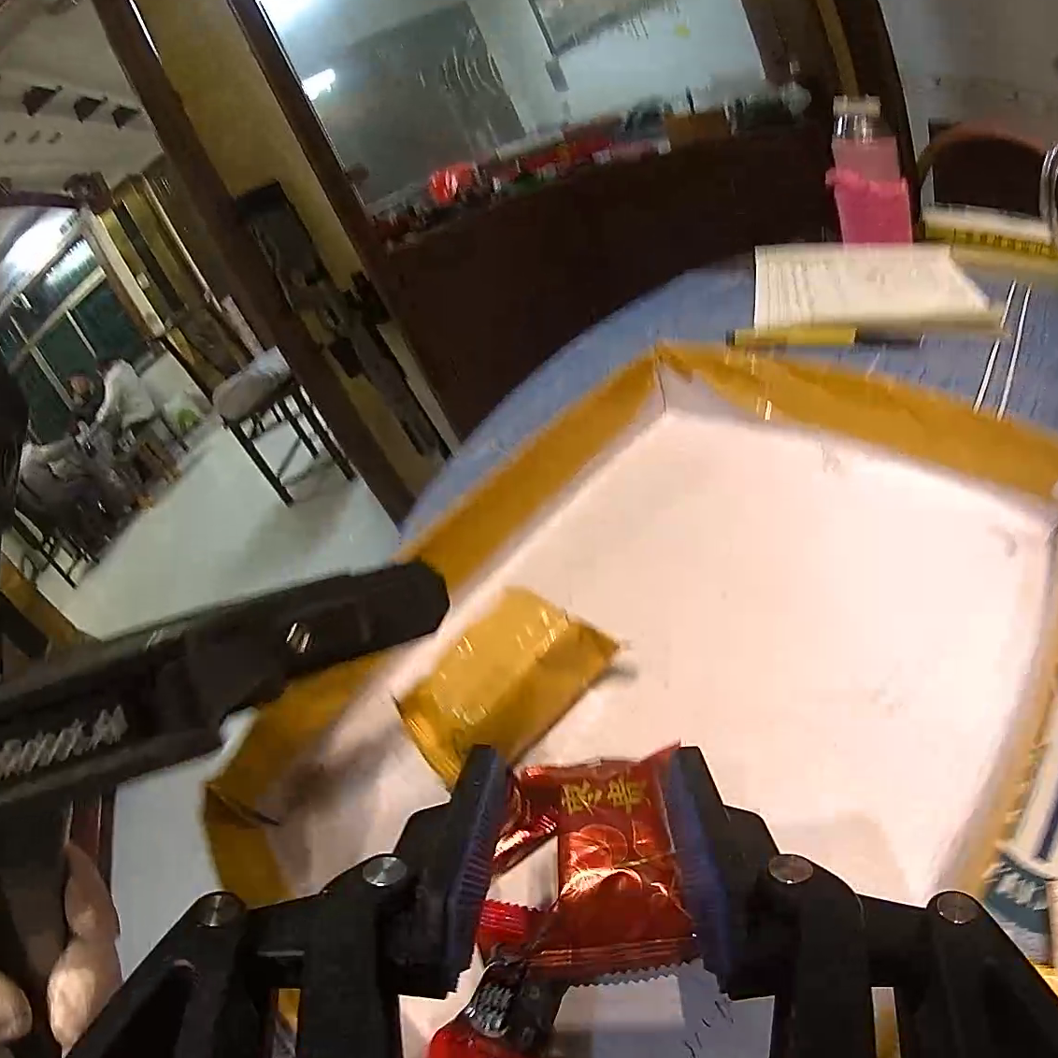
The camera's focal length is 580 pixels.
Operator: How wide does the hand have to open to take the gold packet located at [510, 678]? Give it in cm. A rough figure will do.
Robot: 5cm.
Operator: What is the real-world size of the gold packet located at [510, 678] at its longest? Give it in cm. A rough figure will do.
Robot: 7cm.
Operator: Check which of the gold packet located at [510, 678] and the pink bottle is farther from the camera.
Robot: The pink bottle.
